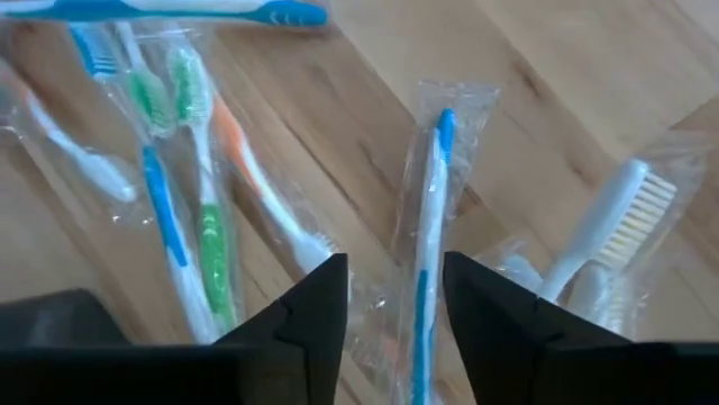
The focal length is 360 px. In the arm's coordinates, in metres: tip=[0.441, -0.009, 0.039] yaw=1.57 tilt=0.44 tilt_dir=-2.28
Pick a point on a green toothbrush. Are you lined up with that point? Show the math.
Green toothbrush: at (193, 86)
Spot straight below the gripper: (421, 245)
Gap right in the image ≈ -0.091 m
Gap up in the image ≈ 0.063 m
Image right, in the arm's axes = (cos(yaw), sin(yaw)) = (cos(1.57), sin(1.57)) = (0.001, 1.000)
Image up, in the arm's axes = (-sin(yaw), cos(yaw)) = (-1.000, 0.001)
Move = gap right × image right + gap up × image up = -0.091 × (0.001, 1.000) + 0.063 × (-1.000, 0.001) = (-0.063, -0.091) m
Target = tip + move = (0.441, -0.009) + (-0.063, -0.091) = (0.378, -0.100) m
Distance to move = √((-0.063)² + (-0.091)²) = 0.111 m
Lined up (within 0.02 m)? 0.111 ≥ 0.02, so no
